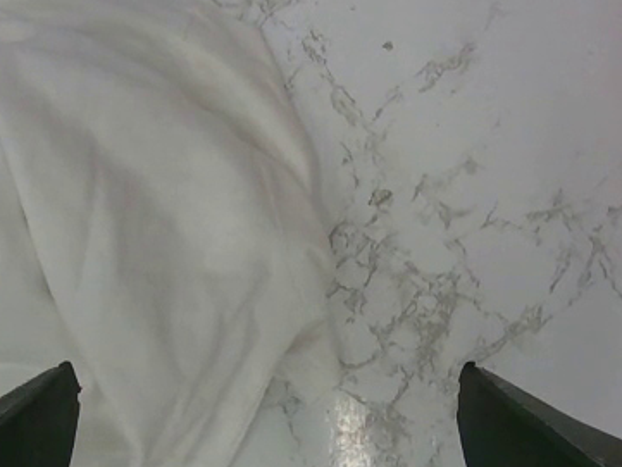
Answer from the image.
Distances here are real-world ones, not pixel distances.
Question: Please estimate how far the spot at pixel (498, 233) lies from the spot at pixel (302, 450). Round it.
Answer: That's roughly 6 inches.

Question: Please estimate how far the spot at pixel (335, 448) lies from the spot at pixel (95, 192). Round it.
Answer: That's roughly 6 inches.

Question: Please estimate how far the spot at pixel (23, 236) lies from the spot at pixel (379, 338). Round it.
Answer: That's roughly 7 inches.

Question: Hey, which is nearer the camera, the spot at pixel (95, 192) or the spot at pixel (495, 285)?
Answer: The spot at pixel (95, 192).

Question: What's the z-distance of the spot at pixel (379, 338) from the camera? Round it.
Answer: The camera is 13 inches from the spot at pixel (379, 338).

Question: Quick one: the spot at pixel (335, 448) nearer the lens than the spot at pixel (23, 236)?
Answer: nope

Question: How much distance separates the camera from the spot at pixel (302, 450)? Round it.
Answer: Somewhere near 12 inches.

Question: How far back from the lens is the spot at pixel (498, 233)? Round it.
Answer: It's about 14 inches away.

